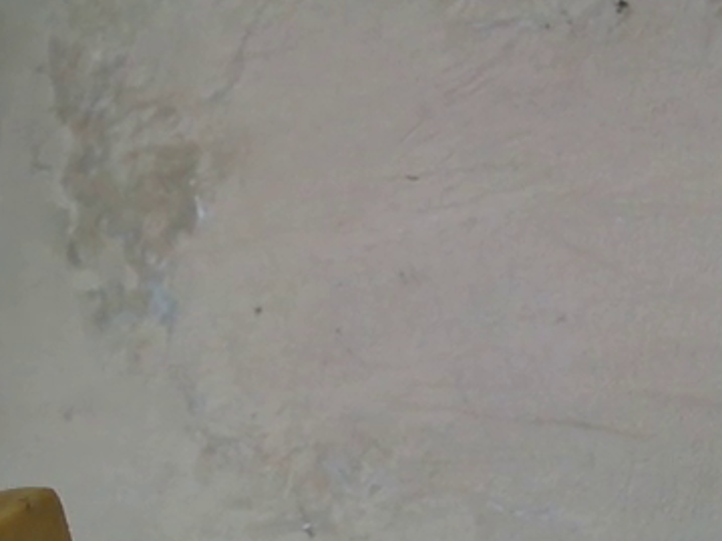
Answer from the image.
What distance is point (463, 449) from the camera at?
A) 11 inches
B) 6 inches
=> A) 11 inches
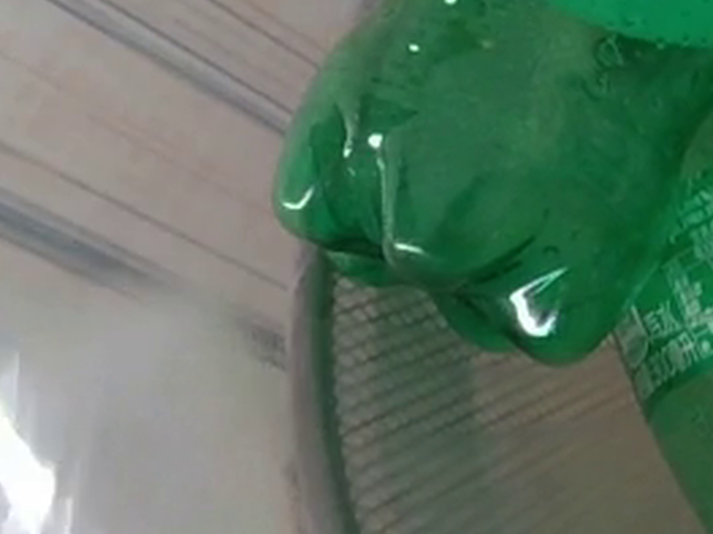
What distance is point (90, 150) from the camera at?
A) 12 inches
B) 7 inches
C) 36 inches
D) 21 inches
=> D) 21 inches
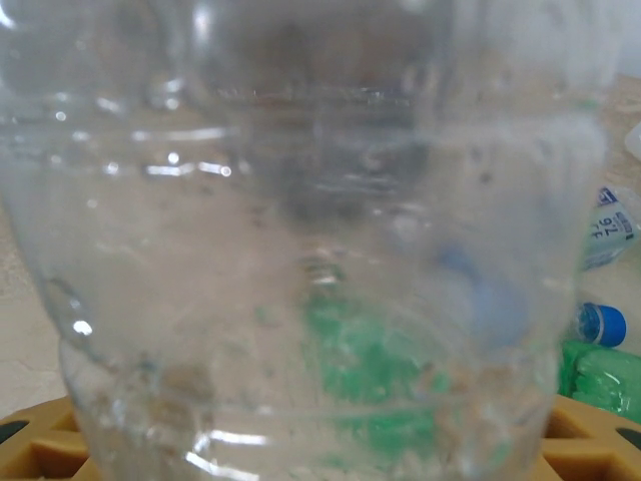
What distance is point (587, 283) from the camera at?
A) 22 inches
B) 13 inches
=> B) 13 inches
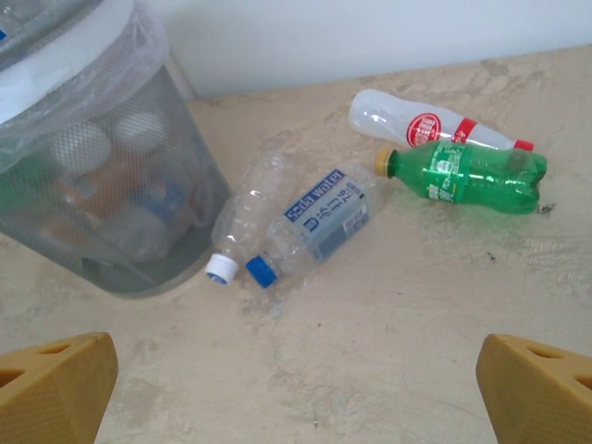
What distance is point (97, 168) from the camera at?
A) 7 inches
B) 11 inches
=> B) 11 inches
